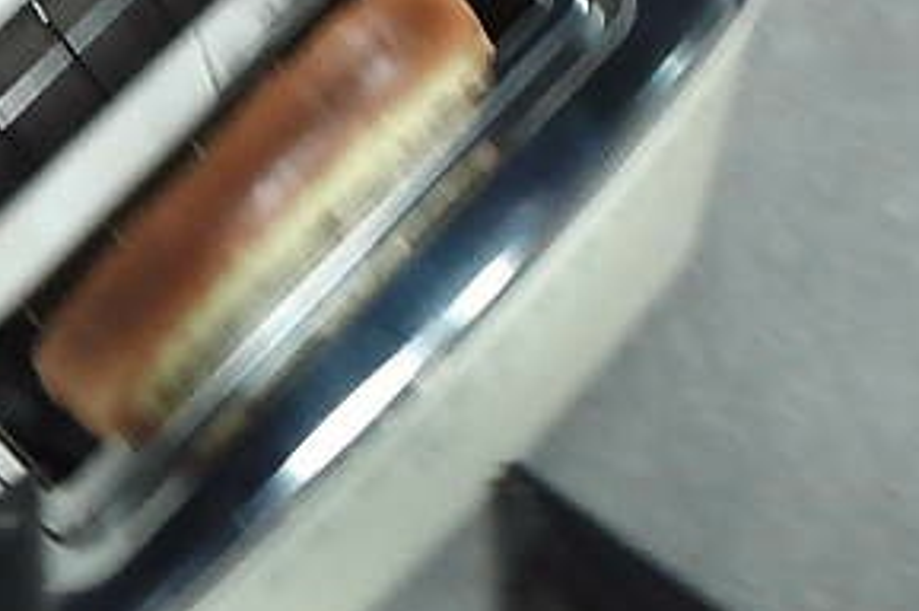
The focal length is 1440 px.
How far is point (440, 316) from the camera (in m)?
0.275
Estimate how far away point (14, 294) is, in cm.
29.4
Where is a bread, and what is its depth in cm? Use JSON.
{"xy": [389, 71], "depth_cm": 25.5}
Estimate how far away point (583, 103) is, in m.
0.283
